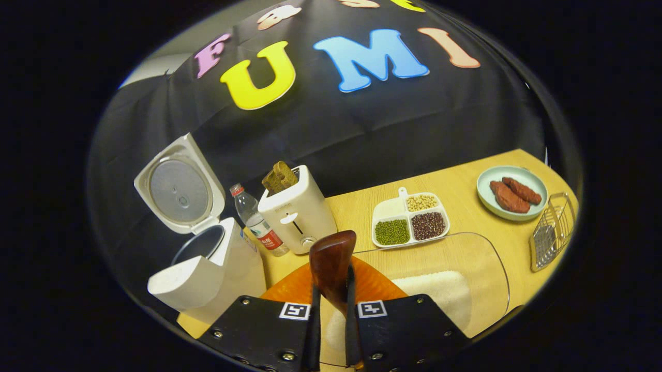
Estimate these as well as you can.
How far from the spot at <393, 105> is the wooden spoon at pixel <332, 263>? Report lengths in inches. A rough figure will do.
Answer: Roughly 21 in
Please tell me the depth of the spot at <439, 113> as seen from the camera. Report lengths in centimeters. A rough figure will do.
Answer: Roughly 41 cm
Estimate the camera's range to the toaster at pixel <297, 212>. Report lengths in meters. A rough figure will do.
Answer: Roughly 0.32 m
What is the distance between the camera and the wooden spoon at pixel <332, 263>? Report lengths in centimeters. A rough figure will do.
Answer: Roughly 8 cm
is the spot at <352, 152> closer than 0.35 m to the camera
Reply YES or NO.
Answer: NO
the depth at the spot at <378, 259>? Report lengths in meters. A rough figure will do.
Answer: Roughly 0.27 m
